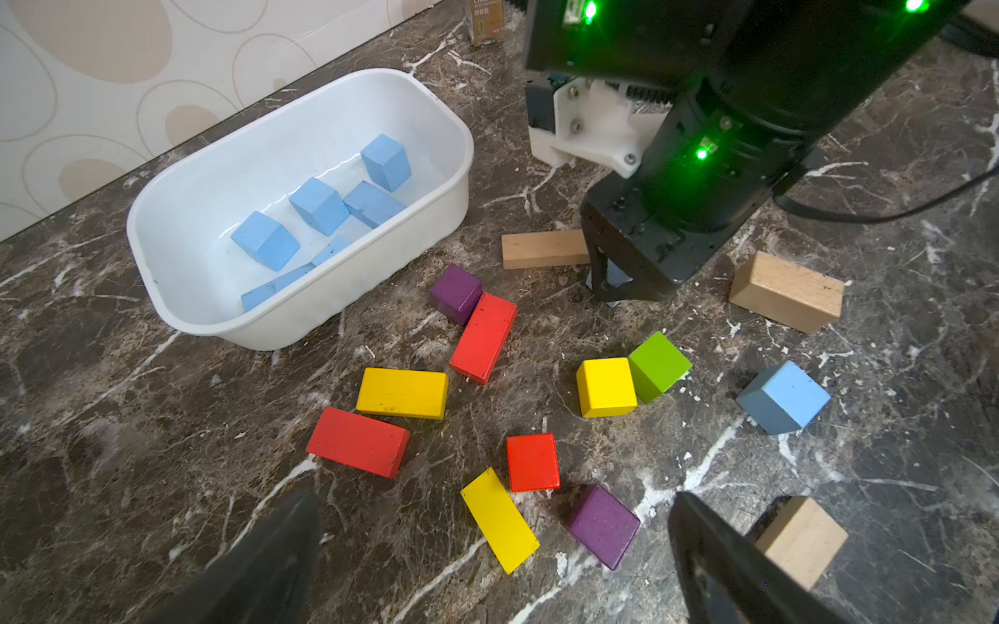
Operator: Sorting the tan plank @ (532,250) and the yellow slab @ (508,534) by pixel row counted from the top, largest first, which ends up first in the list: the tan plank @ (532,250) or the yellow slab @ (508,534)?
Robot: the yellow slab
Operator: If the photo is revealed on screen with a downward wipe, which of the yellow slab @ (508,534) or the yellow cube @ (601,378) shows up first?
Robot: the yellow cube
